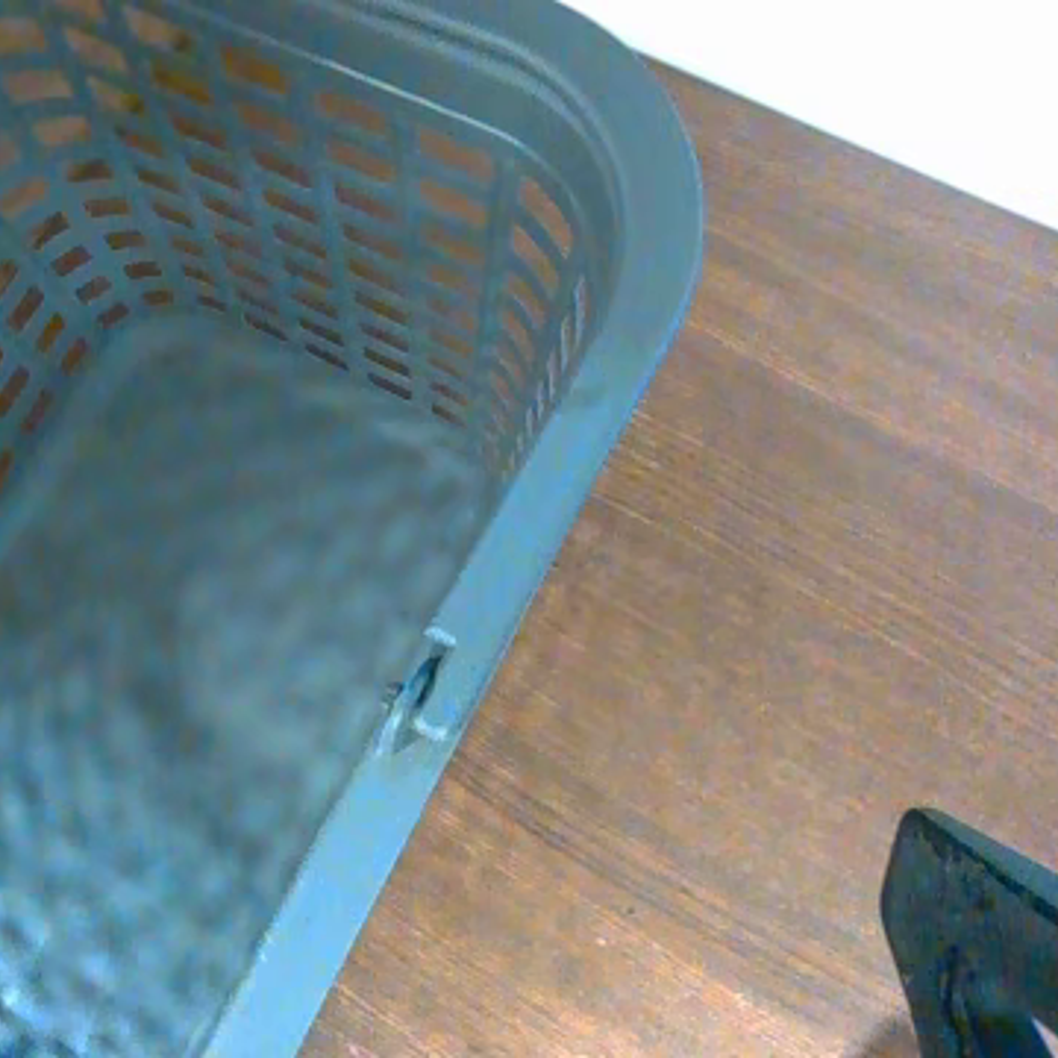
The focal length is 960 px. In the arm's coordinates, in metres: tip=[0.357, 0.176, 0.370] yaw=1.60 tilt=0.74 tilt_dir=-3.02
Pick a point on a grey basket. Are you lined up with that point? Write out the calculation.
Grey basket: at (248, 254)
Going straight down, the gripper lands at: (483, 817)
Gap right in the picture ≈ -0.099 m
Gap up in the picture ≈ 0.237 m
Picture right, in the arm's axes = (cos(yaw), sin(yaw)) = (cos(1.60), sin(1.60)) = (-0.029, 1.000)
Picture up, in the arm's axes = (-sin(yaw), cos(yaw)) = (-1.000, -0.029)
Move = gap right * picture right + gap up * picture up = -0.099 * (-0.029, 1.000) + 0.237 * (-1.000, -0.029) = (-0.234, -0.106) m
Target = tip + move = (0.357, 0.176) + (-0.234, -0.106) = (0.123, 0.070) m
Length of the move = sqrt((-0.234)^2 + (-0.106)^2) = 0.257 m
Lined up (within 0.02 m)? 0.257 >= 0.02, so no
